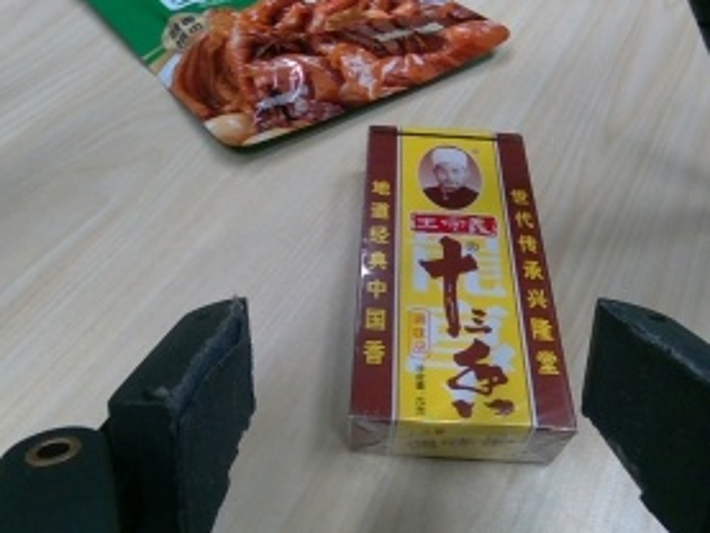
Operator: From the camera's view, does the packet at (270, 62) sit to the right or to the left of the box at (460, 372)?
Robot: Left.
Operator: Look at the packet at (270, 62). Is the box at (460, 372) closer to the camera than that, or farther?
Robot: Closer.
Operator: Check this for me: is the box at (460, 372) narrower than 0.03 m? Write 1 for yes and 0 for no.
Robot: 0
Operator: Up or down: where is the packet at (270, 62) in the image relative to the box at (460, 372)?
Robot: Up.
